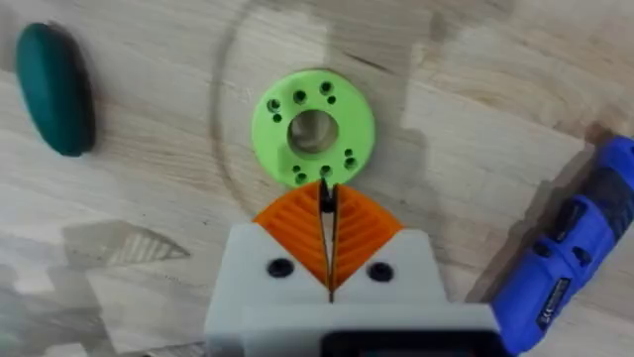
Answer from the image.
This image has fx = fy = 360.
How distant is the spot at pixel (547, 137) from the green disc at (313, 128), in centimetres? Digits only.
18.2

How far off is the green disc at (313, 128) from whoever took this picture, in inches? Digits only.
10.7

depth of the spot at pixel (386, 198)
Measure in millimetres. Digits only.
298

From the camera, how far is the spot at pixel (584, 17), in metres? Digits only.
0.251

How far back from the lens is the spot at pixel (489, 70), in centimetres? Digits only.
26.3

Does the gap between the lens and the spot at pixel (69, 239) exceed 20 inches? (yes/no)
No.

